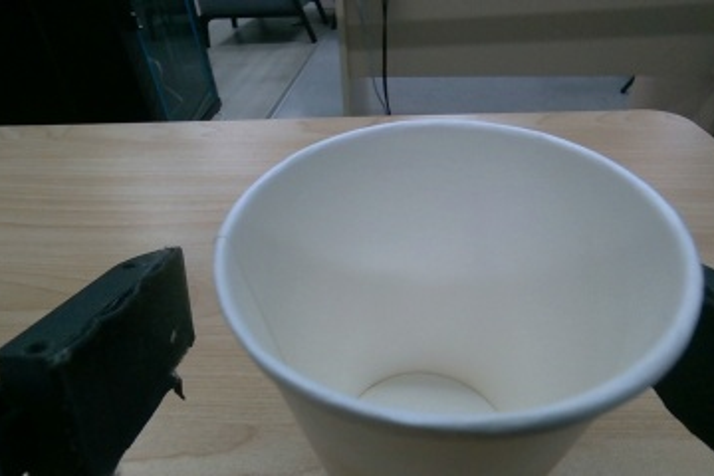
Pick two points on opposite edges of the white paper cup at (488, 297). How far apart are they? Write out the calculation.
True span ≈ 6.2 cm
Opposite edges: (219, 297), (701, 297)
Span in the image = 701 - 219 = 482 px
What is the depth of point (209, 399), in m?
0.148
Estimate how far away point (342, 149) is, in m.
0.096
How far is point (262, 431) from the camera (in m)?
0.137
